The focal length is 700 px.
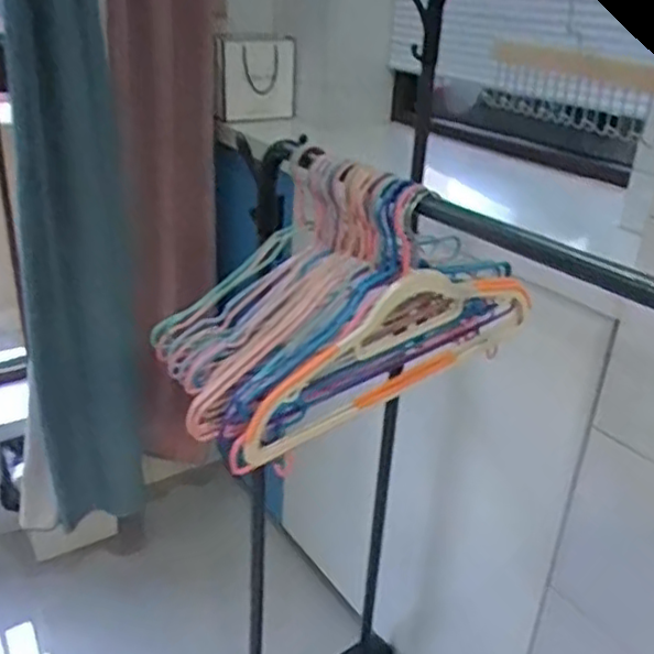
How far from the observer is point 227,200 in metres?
1.813

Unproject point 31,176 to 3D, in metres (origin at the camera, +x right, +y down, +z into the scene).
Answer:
(-0.564, -0.287, 1.334)

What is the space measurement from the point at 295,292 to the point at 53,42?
29.21 inches

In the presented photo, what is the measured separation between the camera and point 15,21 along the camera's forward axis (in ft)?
3.612

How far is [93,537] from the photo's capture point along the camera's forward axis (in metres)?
1.872

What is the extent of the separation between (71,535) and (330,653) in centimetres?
78.4

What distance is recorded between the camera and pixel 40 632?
210.3 centimetres

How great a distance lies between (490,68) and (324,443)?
79.3 centimetres

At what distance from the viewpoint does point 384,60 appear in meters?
1.692

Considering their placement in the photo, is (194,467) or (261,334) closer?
(261,334)

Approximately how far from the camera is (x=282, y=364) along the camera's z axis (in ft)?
2.225

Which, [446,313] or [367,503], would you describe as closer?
[446,313]

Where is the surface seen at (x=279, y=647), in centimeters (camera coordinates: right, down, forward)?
(-9.9, 66.5, 144.8)

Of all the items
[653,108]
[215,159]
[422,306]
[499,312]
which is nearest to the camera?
[422,306]

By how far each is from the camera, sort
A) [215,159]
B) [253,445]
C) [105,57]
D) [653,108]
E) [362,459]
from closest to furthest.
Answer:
[253,445]
[653,108]
[105,57]
[362,459]
[215,159]

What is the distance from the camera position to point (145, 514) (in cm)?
189.1

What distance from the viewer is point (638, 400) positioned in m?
0.966

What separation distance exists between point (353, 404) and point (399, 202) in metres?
0.210

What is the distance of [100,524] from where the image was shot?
6.101ft

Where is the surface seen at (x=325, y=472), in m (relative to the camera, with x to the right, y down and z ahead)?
(-0.003, 0.308, 1.473)

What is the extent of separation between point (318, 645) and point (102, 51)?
1.272m

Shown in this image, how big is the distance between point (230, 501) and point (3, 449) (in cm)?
62.8

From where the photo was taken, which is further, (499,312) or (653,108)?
(653,108)
